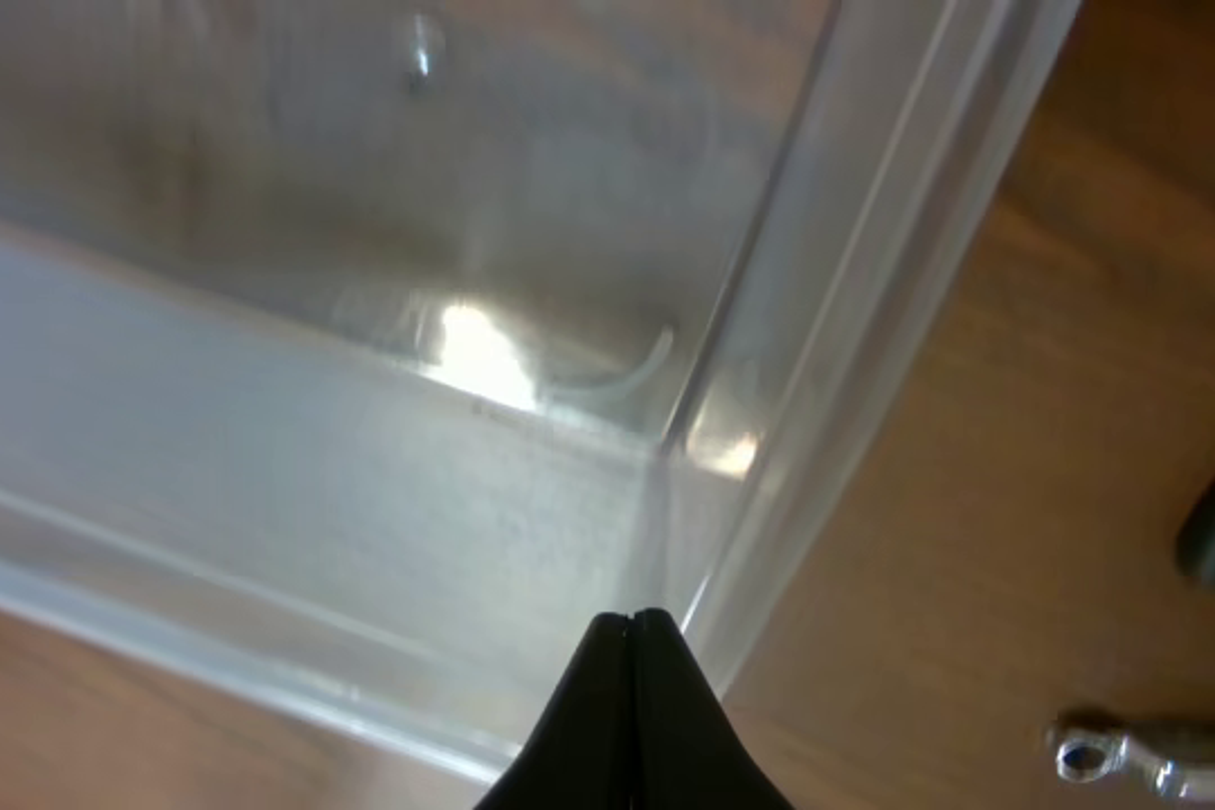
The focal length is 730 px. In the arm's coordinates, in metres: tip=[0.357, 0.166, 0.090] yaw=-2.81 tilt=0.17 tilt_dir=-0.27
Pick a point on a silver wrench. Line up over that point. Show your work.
Silver wrench: at (1198, 763)
Spot straight below the gripper: (676, 410)
Offset right in the picture: about 0.150 m
Offset up in the picture: about -0.097 m
Picture right, in the arm's axes = (cos(yaw), sin(yaw)) = (cos(-2.81), sin(-2.81)) = (-0.946, -0.326)
Picture up, in the arm's axes = (-sin(yaw), cos(yaw)) = (0.326, -0.946)
Move = offset right * picture right + offset up * picture up = 0.150 * (-0.946, -0.326) + (-0.097) * (0.326, -0.946) = (-0.174, 0.043) m
Target = tip + move = (0.357, 0.166) + (-0.174, 0.043) = (0.183, 0.209) m
Length of the move = sqrt((-0.174)^2 + 0.043^2) = 0.179 m
Lined up already (within 0.02 m)? 0.179 >= 0.02, so no
